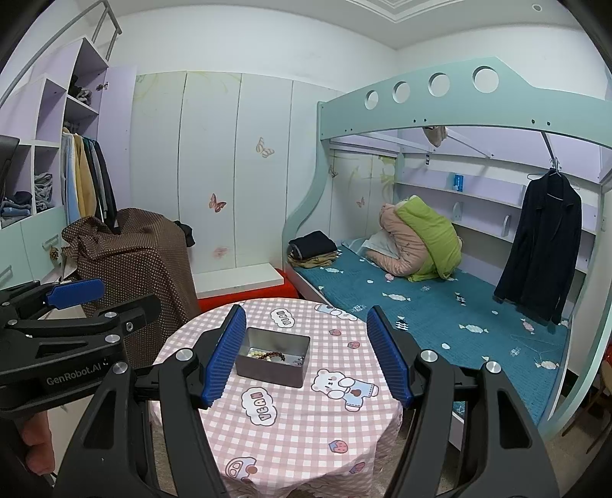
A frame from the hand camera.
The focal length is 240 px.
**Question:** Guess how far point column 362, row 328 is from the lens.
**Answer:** approximately 0.61 m

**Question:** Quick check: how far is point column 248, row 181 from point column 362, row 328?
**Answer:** approximately 1.33 m

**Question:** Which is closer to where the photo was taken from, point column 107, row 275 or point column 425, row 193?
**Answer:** point column 107, row 275

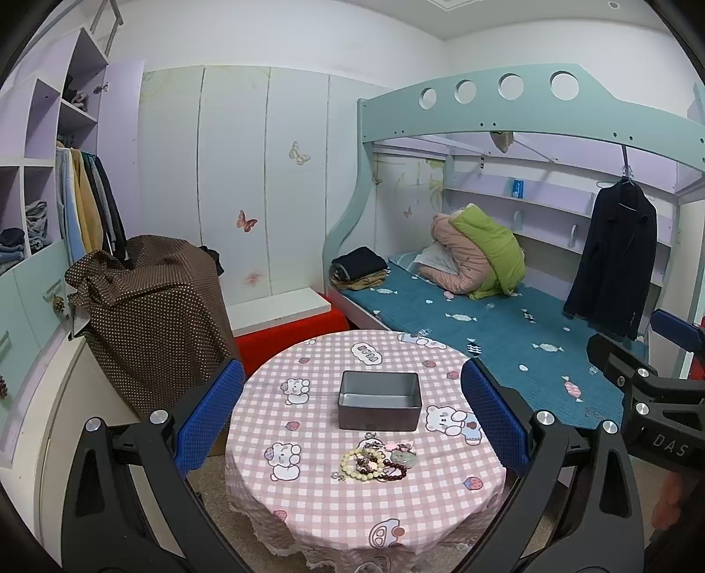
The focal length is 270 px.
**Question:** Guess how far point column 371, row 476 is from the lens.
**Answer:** approximately 0.34 m

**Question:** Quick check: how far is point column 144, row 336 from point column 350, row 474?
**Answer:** approximately 0.75 m

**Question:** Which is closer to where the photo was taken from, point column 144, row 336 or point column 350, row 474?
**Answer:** point column 350, row 474

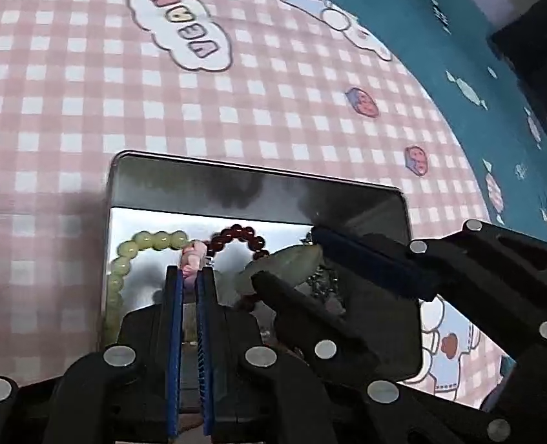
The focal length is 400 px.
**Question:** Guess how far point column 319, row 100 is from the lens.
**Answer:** approximately 0.29 m

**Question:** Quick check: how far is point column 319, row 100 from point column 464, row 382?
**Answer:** approximately 0.25 m

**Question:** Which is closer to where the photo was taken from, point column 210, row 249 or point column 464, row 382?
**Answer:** point column 210, row 249

